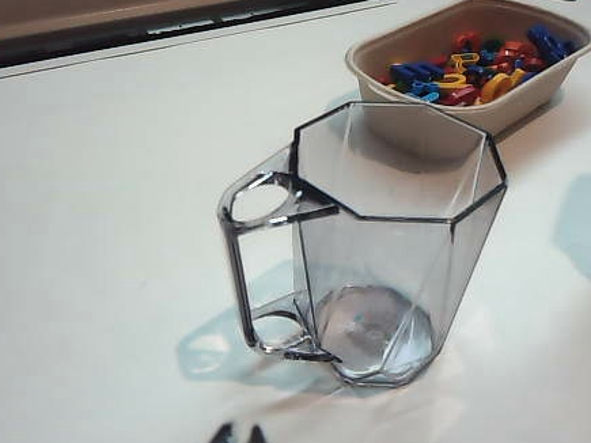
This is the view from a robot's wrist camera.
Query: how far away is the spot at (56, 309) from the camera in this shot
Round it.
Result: approx. 12 inches
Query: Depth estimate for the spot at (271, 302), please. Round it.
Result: approx. 11 inches
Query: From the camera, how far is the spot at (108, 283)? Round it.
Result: approx. 12 inches
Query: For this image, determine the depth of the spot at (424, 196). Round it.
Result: approx. 10 inches
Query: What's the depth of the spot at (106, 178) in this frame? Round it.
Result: approx. 15 inches
